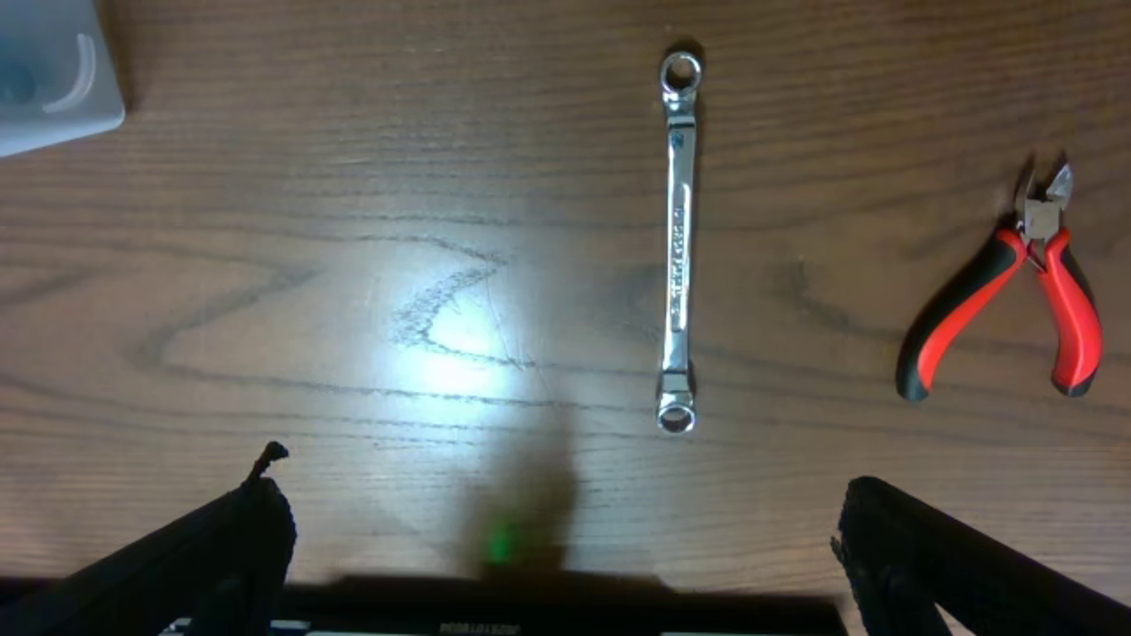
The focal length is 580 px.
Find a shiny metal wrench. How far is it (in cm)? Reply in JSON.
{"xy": [677, 85], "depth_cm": 22.0}
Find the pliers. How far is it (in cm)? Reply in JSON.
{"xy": [1031, 241], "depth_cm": 22.8}
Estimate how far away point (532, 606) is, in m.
0.34
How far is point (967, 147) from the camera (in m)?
0.22
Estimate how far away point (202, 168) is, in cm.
24.5
